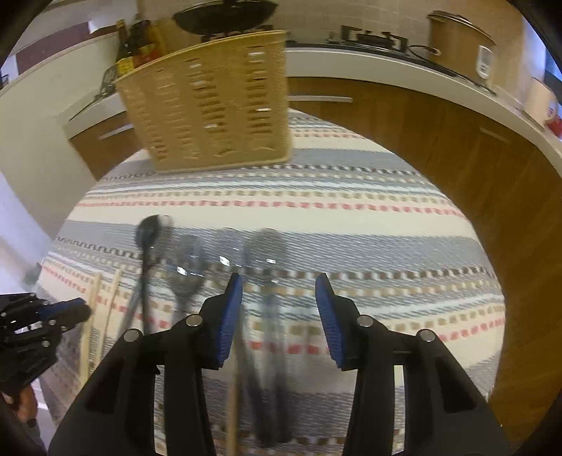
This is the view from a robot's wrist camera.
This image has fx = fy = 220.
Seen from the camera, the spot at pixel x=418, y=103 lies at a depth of 32 centimeters.
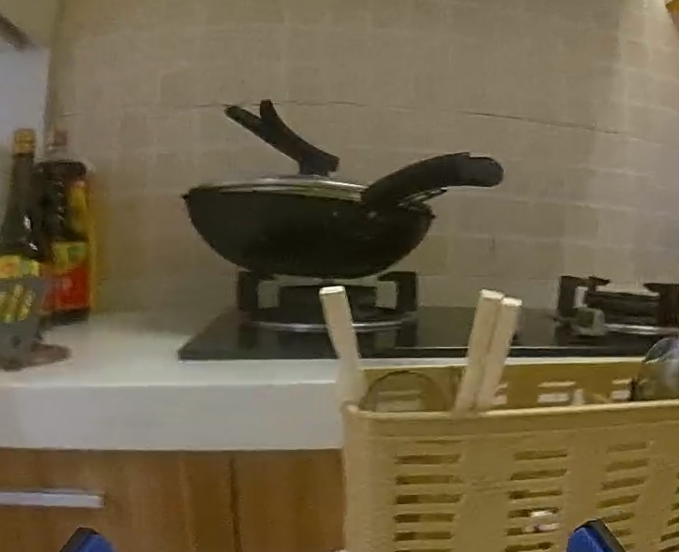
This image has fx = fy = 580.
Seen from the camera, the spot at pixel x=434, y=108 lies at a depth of 101 centimeters.
